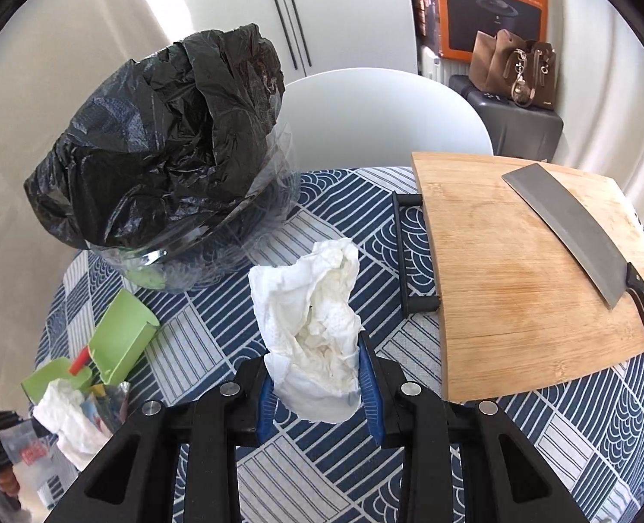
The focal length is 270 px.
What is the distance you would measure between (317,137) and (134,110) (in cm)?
35.6

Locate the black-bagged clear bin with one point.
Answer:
(165, 159)

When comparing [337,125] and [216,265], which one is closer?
[216,265]

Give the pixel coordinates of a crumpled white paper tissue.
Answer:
(312,336)

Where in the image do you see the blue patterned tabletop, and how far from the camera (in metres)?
(325,483), 0.133 metres

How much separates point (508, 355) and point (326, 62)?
121.3 cm

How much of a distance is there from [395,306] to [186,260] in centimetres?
16.4

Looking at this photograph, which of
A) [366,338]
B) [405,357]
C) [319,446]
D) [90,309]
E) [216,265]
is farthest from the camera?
[90,309]

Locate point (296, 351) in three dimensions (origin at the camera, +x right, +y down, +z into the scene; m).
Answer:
(-0.009, 0.033, 0.094)

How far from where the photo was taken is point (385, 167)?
0.945ft

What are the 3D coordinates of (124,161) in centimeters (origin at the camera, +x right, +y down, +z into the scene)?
(-9.1, -4.8, 9.2)

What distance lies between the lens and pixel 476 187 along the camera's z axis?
0.225 m

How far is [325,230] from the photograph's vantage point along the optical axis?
24.9cm

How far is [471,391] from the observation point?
0.452 feet

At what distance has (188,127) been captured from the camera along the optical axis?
94mm

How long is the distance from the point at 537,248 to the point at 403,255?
5.03 inches

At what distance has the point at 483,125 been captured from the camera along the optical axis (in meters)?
0.276

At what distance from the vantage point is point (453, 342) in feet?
0.515

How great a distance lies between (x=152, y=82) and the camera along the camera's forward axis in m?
0.080

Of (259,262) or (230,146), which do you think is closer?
(230,146)
